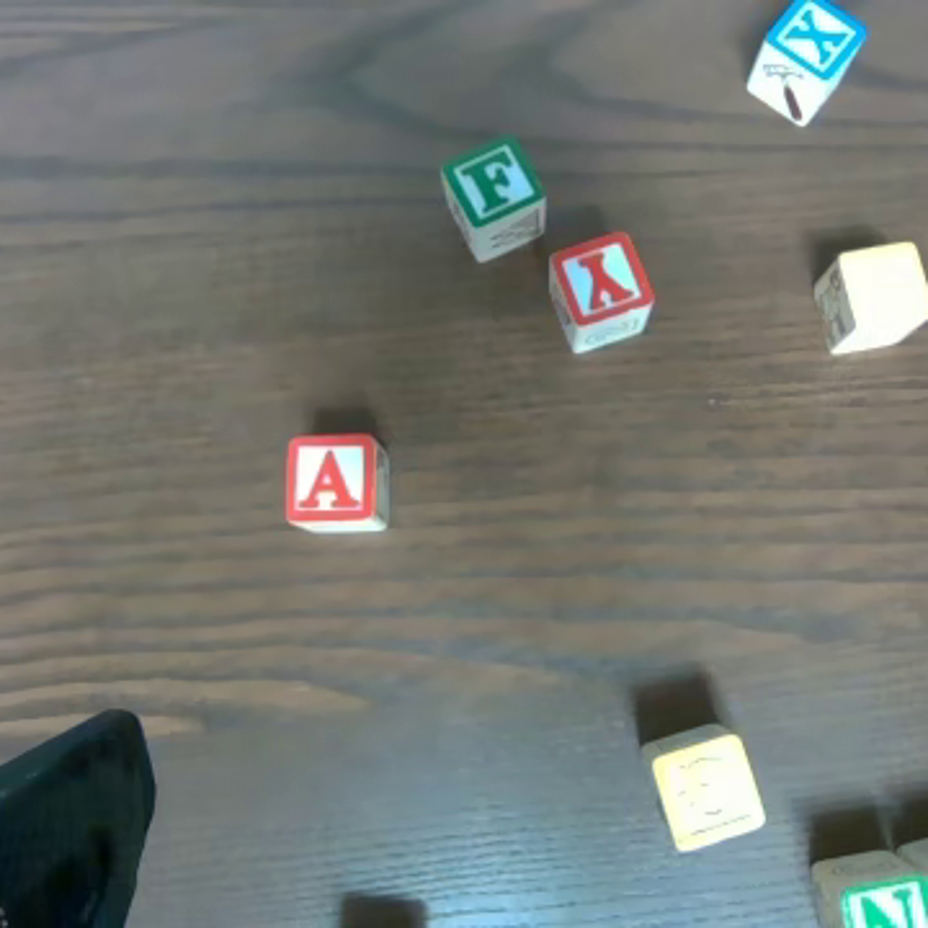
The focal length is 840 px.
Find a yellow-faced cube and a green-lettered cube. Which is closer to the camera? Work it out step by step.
Yellow-faced cube: at (699, 759), depth ≈ 27.2 cm
Green-lettered cube: at (493, 184), depth ≈ 31.1 cm
Comparison: 27.2 < 31.1
Answer: yellow-faced cube
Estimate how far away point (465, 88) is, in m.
0.353
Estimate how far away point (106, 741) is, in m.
0.088
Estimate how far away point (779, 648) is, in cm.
31.0
